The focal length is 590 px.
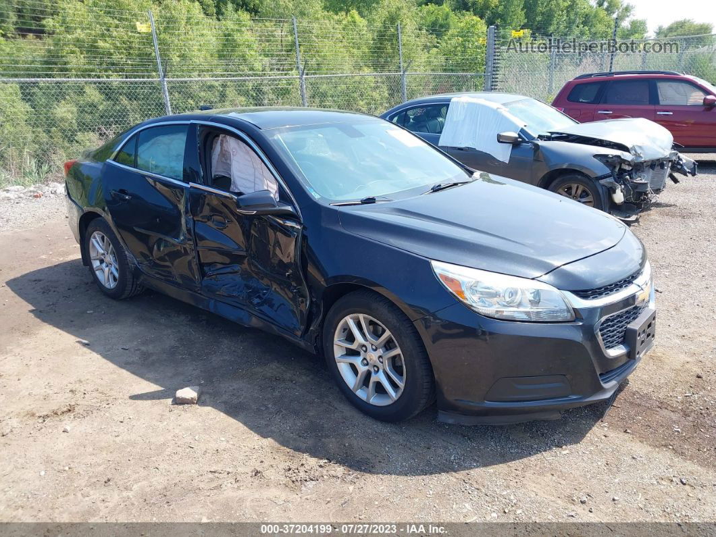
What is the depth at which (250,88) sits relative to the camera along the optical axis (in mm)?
14391

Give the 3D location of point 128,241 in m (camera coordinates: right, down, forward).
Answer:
(-1.90, -0.22, 4.85)

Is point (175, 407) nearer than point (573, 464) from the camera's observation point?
No

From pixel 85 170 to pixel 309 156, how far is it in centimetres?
260

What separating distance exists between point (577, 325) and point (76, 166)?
472 cm

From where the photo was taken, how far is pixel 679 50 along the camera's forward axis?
19.5 meters

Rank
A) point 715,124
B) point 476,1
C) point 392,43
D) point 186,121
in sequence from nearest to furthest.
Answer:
point 186,121, point 715,124, point 392,43, point 476,1

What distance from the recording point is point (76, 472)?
3.01 meters

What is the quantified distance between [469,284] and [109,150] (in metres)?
3.74

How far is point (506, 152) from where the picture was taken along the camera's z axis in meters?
7.32

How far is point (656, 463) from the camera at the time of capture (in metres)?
2.94

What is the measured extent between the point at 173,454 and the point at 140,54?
1212 cm

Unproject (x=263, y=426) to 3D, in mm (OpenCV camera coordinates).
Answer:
(-544, 906, 3354)

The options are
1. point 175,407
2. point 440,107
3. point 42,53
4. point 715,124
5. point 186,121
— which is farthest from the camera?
point 42,53

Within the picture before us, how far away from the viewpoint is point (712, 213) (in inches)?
308

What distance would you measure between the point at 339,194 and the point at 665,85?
981 centimetres

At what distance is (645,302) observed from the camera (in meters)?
3.31

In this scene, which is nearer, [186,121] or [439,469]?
[439,469]

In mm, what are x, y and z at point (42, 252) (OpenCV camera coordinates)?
(-3708, -183, 6871)

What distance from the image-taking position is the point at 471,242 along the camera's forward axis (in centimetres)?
313

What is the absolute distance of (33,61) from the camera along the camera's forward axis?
42.3 feet

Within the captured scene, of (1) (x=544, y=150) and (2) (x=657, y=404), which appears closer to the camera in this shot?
(2) (x=657, y=404)

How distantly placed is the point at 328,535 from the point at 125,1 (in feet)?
47.2
